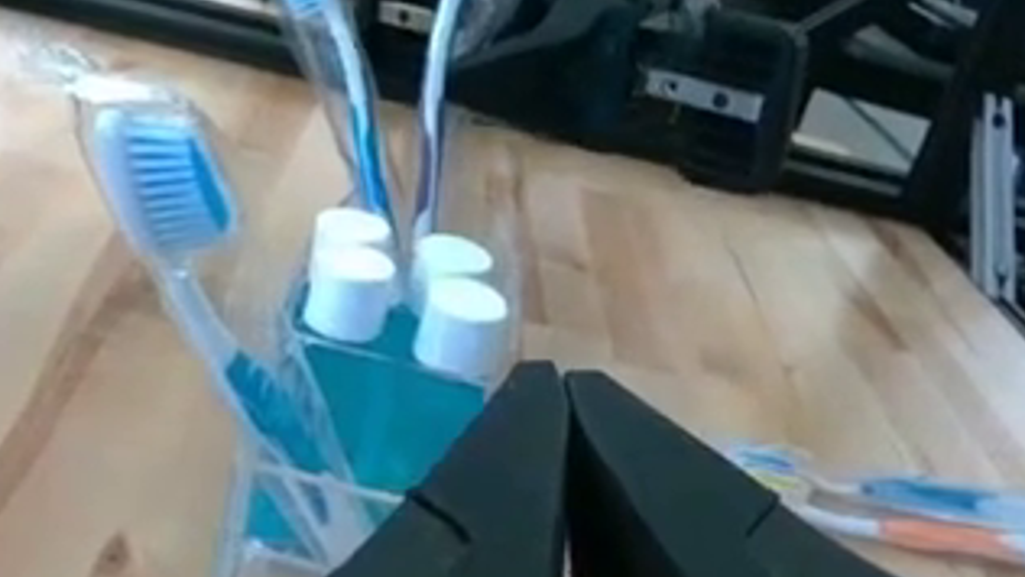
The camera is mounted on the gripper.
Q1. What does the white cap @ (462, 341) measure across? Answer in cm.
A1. The white cap @ (462, 341): about 2.3 cm.

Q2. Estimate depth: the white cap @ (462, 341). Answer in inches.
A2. 11.3 in or so.

